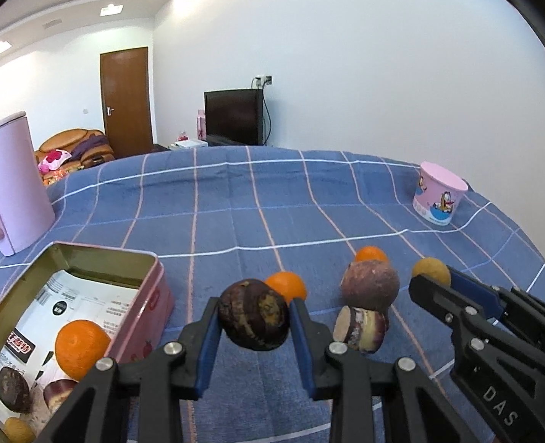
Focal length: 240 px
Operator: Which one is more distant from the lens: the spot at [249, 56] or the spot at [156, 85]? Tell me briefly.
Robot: The spot at [156, 85].
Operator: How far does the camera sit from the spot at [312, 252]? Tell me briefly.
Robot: Estimated at 24.8 centimetres.
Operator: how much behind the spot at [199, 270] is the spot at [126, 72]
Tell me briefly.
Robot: The spot at [126, 72] sits 258.8 centimetres further back.
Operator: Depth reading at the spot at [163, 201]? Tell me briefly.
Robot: The depth is 32.0 centimetres.
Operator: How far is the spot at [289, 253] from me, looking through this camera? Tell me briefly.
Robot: About 24.5 centimetres from the camera.
